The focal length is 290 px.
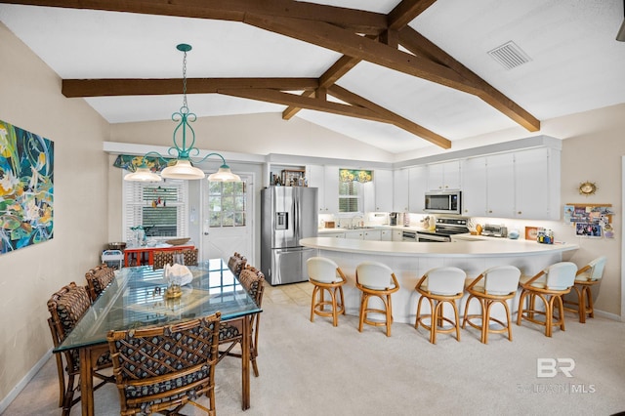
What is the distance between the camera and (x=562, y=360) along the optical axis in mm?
2730

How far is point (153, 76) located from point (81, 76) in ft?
2.14

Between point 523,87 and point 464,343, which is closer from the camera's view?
point 464,343

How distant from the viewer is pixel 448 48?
10.6ft

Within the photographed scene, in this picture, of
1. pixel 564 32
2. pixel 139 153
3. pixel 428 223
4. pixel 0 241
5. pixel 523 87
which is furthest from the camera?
pixel 428 223

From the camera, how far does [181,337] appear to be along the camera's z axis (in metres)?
1.58

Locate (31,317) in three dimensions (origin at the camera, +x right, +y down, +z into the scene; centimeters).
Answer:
(-236, 92, 247)

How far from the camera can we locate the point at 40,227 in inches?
99.3

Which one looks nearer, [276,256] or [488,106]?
[488,106]

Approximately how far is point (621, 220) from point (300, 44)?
14.5 ft

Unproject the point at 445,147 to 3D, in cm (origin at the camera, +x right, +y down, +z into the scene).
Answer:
(266, -120, 586)

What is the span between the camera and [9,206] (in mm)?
2143

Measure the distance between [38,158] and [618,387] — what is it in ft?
16.8

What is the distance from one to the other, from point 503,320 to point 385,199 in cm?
355

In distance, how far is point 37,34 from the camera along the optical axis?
2232 mm

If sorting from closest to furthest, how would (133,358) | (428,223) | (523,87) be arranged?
(133,358) < (523,87) < (428,223)

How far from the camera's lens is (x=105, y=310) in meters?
2.04

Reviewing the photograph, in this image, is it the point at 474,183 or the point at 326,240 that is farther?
the point at 474,183

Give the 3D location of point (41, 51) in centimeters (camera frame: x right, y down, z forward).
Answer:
(-226, -130, 245)

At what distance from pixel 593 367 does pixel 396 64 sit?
3292 millimetres

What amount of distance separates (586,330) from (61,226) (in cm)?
583

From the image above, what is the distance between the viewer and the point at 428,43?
3.21m

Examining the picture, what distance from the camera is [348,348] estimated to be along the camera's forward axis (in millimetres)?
2967
